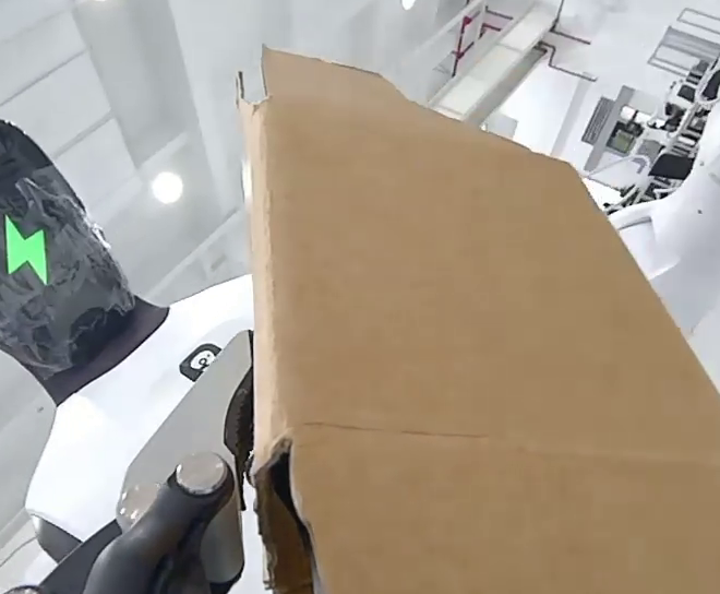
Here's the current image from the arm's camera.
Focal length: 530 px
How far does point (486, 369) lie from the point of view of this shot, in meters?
Looks like 0.084 m.
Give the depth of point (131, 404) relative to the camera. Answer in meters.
About 0.340 m.
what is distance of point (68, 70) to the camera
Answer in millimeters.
I'd say 3426 mm.
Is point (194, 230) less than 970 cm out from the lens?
yes
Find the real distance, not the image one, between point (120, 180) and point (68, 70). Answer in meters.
They're about 0.866 m apart.
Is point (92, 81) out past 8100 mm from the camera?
no
